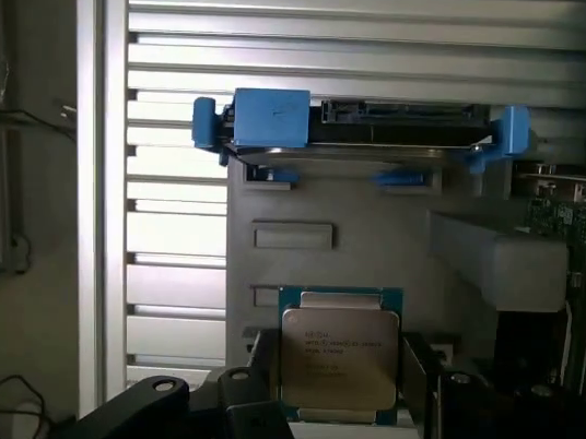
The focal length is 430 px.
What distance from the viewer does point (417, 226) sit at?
11.88 inches

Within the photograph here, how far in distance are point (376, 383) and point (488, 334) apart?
0.197 meters

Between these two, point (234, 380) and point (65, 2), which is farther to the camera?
point (65, 2)

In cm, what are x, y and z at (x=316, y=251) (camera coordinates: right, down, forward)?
(1.7, 2.3, 30.4)

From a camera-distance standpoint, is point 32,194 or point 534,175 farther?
point 32,194

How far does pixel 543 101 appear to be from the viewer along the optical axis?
29.6 cm

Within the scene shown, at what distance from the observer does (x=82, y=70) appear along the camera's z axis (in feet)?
1.019

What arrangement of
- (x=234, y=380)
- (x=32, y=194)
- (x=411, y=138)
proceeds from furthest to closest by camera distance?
(x=32, y=194) → (x=411, y=138) → (x=234, y=380)

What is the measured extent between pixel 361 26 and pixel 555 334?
23.1 centimetres

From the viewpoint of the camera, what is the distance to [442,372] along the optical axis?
4.51 inches

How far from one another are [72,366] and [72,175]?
53.4 centimetres

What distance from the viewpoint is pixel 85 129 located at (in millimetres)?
315

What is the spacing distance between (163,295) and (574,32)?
0.348m

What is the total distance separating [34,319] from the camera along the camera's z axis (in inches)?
47.33

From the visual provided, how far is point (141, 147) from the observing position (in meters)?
0.317

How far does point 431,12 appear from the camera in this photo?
0.295 meters

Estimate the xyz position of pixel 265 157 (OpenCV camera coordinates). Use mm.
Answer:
(-12, -26, 182)

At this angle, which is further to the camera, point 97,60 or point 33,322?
point 33,322

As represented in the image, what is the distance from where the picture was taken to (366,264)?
1.004ft

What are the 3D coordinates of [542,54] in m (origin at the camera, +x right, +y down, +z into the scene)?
(0.174, -0.115, 0.293)

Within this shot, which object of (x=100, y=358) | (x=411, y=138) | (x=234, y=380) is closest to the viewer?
(x=234, y=380)

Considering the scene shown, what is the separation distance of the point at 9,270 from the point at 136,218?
1034 millimetres

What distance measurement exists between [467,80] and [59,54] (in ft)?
3.680
